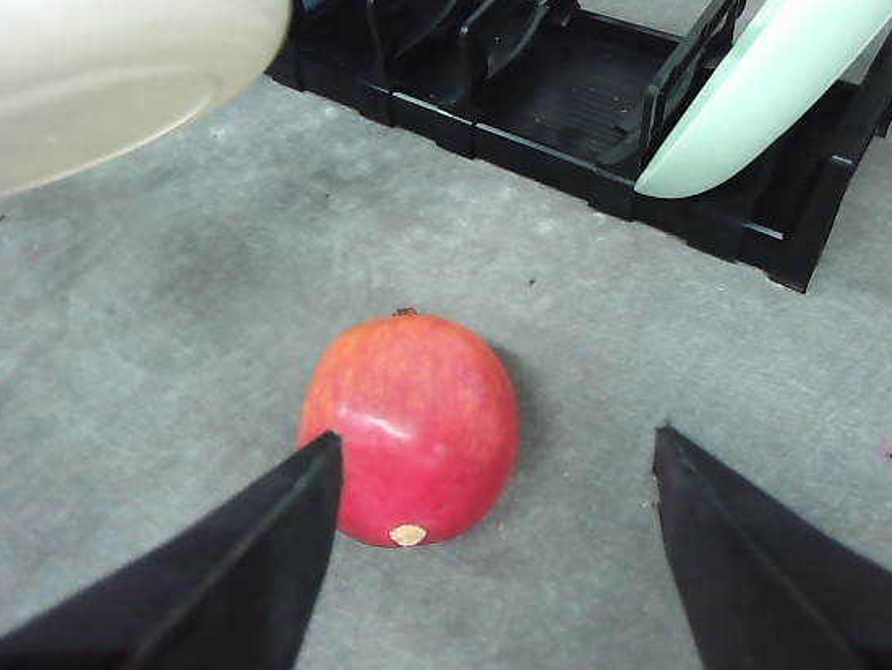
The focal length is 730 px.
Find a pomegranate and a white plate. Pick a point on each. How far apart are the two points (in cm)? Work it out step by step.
Pomegranate: pixel (414, 393), depth ≈ 23.4 cm
White plate: pixel (119, 21), depth ≈ 22.8 cm
Offset across the image ≈ 14.7 cm
Depth offset = 23.4 − 22.8 = 0.6 cm
Straight-line distance = √(offset across the image² + depth offset²) = √(14.7² + 0.6²) = 14.7 cm
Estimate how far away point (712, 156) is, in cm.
24.8
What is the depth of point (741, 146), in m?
0.24
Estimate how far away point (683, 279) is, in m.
0.33
